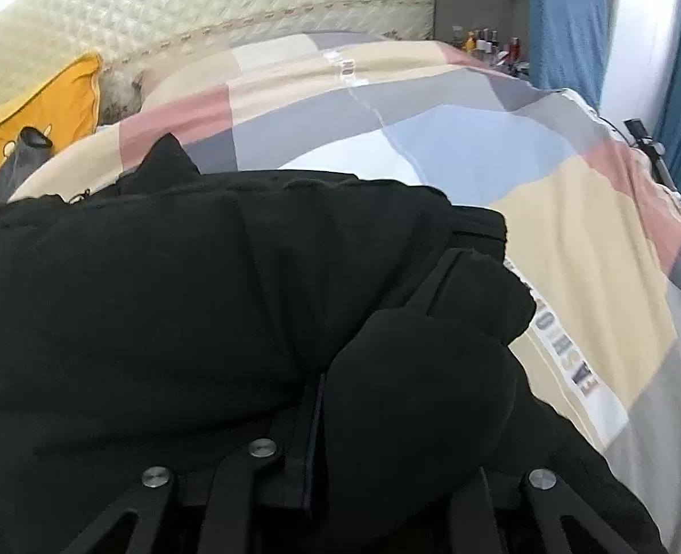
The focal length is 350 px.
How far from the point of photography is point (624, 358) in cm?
19.8

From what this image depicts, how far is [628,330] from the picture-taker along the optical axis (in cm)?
21.3

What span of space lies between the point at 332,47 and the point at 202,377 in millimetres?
728

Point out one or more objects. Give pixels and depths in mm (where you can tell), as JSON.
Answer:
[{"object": "yellow pillow", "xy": [10, 140]}, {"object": "blue-covered chair", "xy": [569, 32], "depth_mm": 591}, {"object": "large black padded jacket", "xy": [123, 316]}, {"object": "quilted headboard", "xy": [237, 3], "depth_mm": 672}, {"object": "patchwork duvet", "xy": [580, 191], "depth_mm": 331}]

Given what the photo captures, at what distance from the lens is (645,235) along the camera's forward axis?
274mm

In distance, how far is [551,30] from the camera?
1.893ft

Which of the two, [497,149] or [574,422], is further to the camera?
[497,149]

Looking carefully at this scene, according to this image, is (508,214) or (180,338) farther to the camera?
(508,214)

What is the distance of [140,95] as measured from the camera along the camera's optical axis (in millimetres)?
721

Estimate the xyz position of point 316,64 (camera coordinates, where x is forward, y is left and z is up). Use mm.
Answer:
(558, 46, 388)

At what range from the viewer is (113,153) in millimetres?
429

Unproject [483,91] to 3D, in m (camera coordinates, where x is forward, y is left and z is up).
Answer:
(0.505, -0.242, 0.321)

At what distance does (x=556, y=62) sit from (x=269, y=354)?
0.97 m

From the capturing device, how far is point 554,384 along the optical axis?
0.652 ft

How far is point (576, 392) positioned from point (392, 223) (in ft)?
0.61

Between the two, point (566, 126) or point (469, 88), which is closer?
point (566, 126)

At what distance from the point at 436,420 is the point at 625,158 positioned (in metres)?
0.53

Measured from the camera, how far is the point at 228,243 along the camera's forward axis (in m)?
0.11
